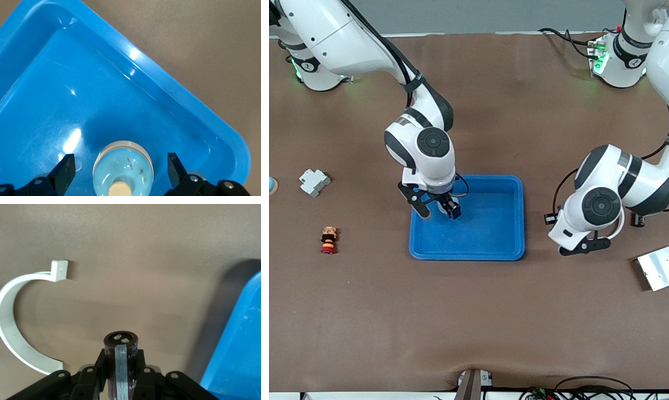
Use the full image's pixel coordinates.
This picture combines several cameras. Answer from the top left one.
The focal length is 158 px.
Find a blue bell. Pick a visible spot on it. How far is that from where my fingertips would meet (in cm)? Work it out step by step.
Where the fingertips would meet: at (120, 156), depth ≈ 16.4 cm
Blue bell: at (123, 168), depth ≈ 14.6 cm
Ahead = object depth - fingertip depth = 14.6 - 16.4 = -1.8 cm
Right of the fingertips ≈ 0.3 cm
Down from the fingertips ≈ 0.5 cm
Distance = √(ahead² + right² + down²) = √((-1.8)² + 0.3² + 0.5²) = 1.9 cm
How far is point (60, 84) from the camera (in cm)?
17.5
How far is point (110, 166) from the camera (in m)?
0.149
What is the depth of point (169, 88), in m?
0.145
